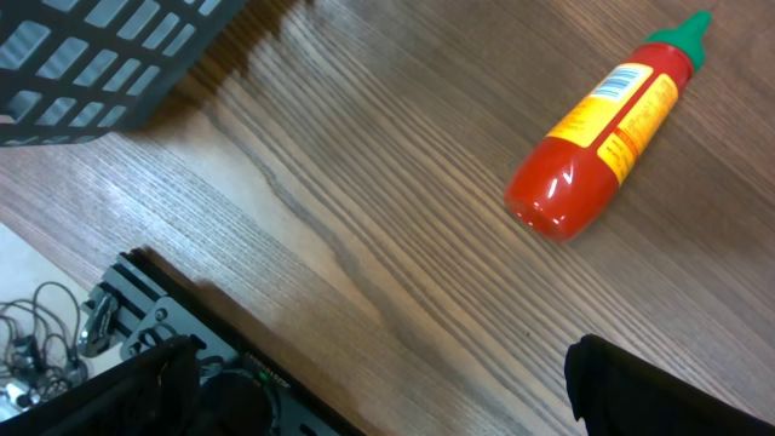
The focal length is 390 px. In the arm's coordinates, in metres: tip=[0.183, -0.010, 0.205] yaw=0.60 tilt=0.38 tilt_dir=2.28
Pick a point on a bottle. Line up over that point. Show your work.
Bottle: at (572, 175)
Spot straight below the gripper: (399, 238)
Offset right in the image ≈ 0.110 m
Offset up in the image ≈ 0.052 m
Image right, in the arm's axes = (cos(yaw), sin(yaw)) = (cos(0.60), sin(0.60)) = (0.825, 0.565)
Image up, in the arm's axes = (-sin(yaw), cos(yaw)) = (-0.565, 0.825)
Move = offset right * image right + offset up * image up = 0.110 * (0.825, 0.565) + 0.052 * (-0.565, 0.825) = (0.061, 0.105) m
New position = tip + move = (0.183, -0.010) + (0.061, 0.105) = (0.244, 0.095) m
Length of the move = sqrt(0.061^2 + 0.105^2) = 0.121 m
Lined up already (within 0.02 m)? 0.121 >= 0.02, so no
